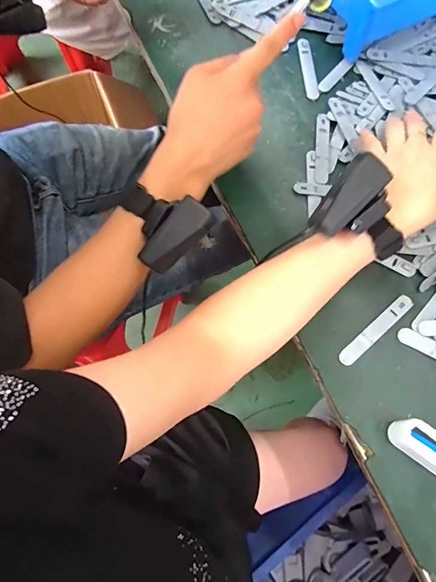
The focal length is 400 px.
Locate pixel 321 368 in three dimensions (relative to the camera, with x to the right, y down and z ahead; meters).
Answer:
(0.100, 0.075, 0.385)

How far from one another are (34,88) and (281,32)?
34.85 inches

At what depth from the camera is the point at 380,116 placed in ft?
1.527

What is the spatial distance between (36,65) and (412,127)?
5.148 feet

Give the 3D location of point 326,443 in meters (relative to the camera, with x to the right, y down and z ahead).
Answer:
(0.168, 0.235, 0.617)

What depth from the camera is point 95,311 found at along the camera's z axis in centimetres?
35.1

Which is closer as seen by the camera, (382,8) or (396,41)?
(382,8)

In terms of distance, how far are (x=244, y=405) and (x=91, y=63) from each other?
3.747 feet

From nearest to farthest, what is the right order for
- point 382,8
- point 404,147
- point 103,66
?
point 404,147
point 382,8
point 103,66

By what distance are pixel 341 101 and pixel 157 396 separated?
0.407 metres

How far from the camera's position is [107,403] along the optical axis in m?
0.236

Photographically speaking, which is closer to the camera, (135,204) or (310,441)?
(135,204)

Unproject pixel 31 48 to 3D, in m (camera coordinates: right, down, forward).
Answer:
(-0.674, -0.874, 1.446)

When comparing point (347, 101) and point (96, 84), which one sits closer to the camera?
point (347, 101)

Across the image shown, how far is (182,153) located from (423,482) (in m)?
0.369

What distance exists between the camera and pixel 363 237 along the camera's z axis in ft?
1.105

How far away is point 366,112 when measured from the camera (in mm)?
469

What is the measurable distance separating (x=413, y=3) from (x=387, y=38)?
52 millimetres

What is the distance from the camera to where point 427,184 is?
34.4 centimetres

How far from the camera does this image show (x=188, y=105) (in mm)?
360

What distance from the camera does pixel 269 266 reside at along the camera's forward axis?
36.1cm

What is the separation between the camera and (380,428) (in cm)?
37.0

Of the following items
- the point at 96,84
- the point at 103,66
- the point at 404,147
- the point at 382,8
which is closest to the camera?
the point at 404,147
